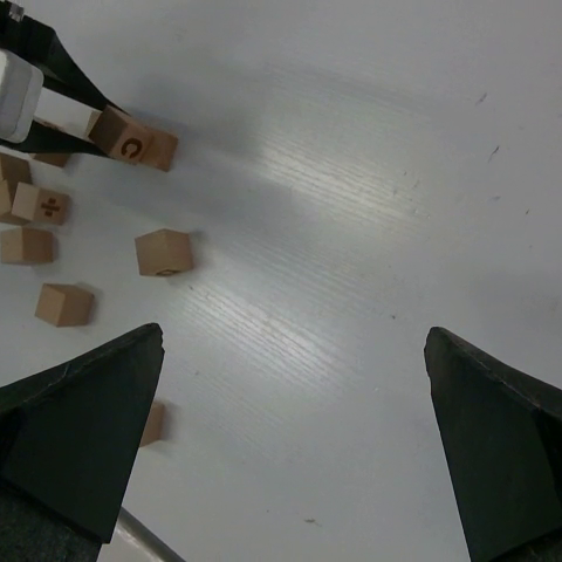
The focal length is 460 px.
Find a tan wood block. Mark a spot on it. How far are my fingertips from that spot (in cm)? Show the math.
Where the fingertips would meet: pixel (292, 336), depth ~ 14.9 cm
Tan wood block: pixel (118, 135), depth ~ 34.5 cm
Ahead = object depth - fingertip depth = 34.5 - 14.9 = 19.6 cm
Right of the fingertips ~ -13.8 cm
Down from the fingertips ~ -12.7 cm
Distance = sqrt(ahead**2 + right**2 + down**2) = sqrt(19.6**2 + (-13.8)**2 + (-12.7)**2) = 27.1 cm
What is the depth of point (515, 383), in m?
0.096
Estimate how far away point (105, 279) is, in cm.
40.2
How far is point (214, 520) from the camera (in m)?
0.352
